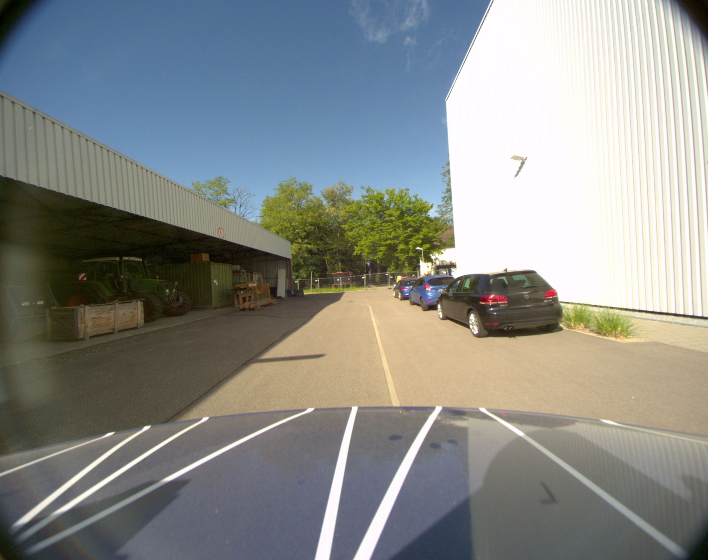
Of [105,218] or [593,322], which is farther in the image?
[105,218]

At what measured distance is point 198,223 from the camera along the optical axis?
1115cm

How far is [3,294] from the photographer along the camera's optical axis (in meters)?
7.57

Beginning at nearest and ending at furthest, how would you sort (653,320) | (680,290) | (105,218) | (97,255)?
1. (680,290)
2. (653,320)
3. (105,218)
4. (97,255)

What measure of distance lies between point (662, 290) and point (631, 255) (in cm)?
110

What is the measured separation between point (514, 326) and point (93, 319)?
1120cm

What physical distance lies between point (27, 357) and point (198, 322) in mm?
4735

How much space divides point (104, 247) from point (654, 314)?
88.2ft

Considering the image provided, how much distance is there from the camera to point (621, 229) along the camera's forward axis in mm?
6686

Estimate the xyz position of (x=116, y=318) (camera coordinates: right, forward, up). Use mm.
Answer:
(-7728, 8046, -1160)

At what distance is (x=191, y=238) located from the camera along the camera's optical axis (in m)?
18.0

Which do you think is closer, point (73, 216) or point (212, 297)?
point (73, 216)

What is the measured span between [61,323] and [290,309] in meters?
8.66

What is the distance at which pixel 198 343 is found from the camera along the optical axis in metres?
7.02

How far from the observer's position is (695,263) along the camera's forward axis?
5253mm

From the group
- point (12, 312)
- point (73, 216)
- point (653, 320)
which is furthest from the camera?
point (73, 216)

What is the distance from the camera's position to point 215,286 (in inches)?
605

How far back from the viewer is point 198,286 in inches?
589

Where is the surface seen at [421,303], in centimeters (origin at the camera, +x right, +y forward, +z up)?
(282, 1066, -87)

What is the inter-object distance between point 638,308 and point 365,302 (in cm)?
1333

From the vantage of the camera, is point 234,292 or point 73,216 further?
point 234,292

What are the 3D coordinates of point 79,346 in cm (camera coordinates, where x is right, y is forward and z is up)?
(-788, 711, -182)

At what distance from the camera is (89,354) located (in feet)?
20.4
